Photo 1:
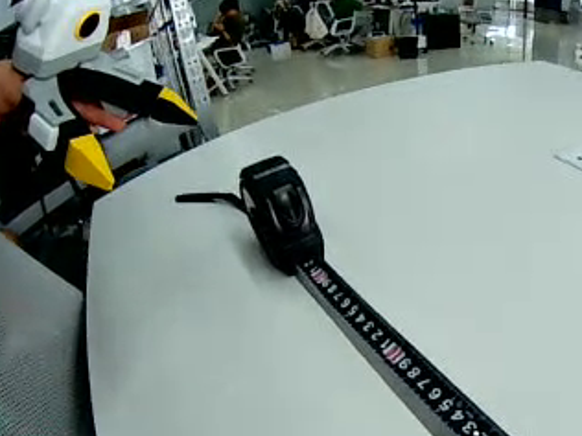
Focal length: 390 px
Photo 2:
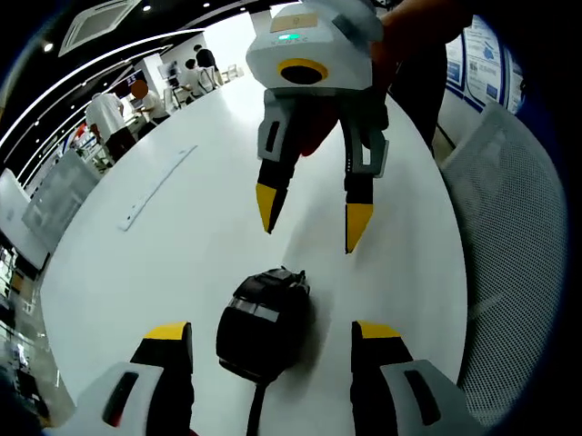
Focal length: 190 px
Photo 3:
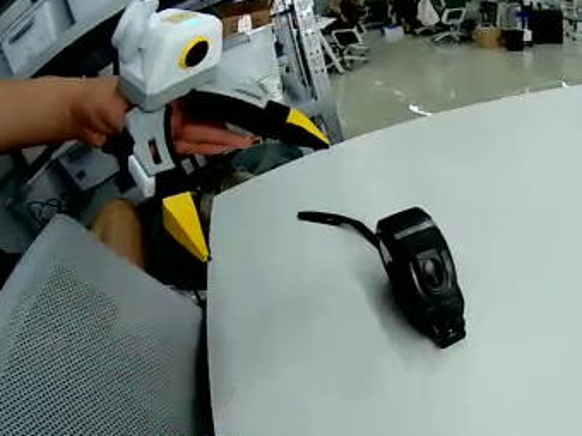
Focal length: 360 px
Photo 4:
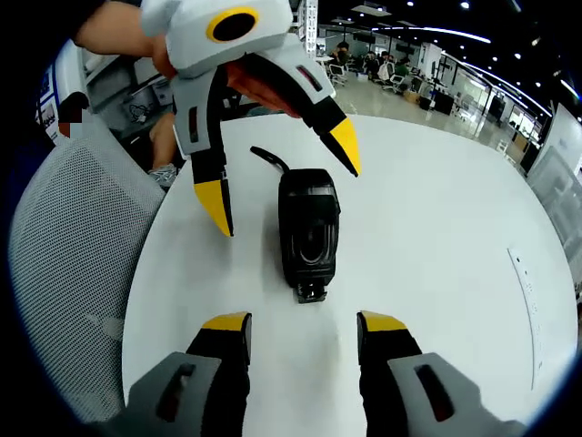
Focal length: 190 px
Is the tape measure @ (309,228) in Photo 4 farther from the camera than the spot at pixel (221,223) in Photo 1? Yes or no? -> No
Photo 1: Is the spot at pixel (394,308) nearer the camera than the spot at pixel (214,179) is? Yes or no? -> Yes
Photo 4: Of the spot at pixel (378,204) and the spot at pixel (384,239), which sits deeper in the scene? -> The spot at pixel (378,204)
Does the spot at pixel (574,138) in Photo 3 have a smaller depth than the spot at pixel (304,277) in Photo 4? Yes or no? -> No
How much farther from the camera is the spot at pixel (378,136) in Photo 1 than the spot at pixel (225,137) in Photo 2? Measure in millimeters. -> 108 millimetres
